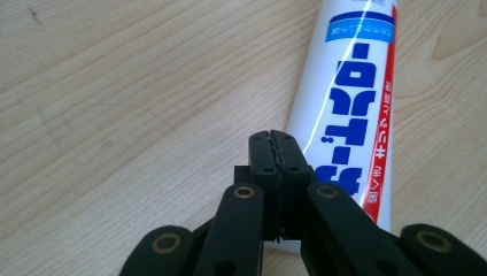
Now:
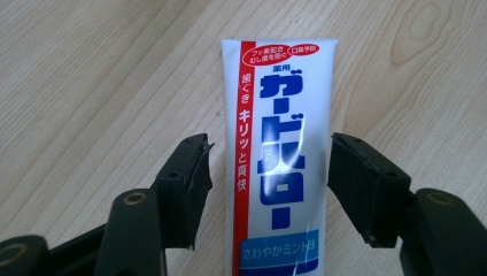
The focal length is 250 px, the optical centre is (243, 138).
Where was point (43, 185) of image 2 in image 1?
[175, 18]
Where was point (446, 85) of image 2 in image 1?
out of view
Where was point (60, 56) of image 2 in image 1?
out of view
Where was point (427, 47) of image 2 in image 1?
out of view
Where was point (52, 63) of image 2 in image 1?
out of view
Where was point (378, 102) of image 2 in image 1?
[467, 35]
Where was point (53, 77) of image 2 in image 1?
out of view
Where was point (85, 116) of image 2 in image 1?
out of view
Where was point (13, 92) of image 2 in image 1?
out of view
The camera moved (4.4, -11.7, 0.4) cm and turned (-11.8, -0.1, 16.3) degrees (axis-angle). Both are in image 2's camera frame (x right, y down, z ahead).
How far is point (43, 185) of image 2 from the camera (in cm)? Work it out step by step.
Same point in image 1: (175, 18)
Lens distortion: small
Corrected for the turn = (175, 18) rotated by (11.8, 0.1, -16.3) degrees = (124, -24)
Parallax in y = -24 − 185 = -209 px
Pixels from centre = -24 − 138 = -162 px
Depth = (focal length × move down − pixels from centre × move ahead) ÷ parallax = (250 × (-11.7) − (-162) × 0.4) ÷ (-209) = (-2925 − (-64.8)) ÷ (-209) = -2860.2 ÷ (-209) = 13.7 cm
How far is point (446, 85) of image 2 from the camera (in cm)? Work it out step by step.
Same point in image 1: out of view, so can't triangulate
Depth ≈ 13.6 cm
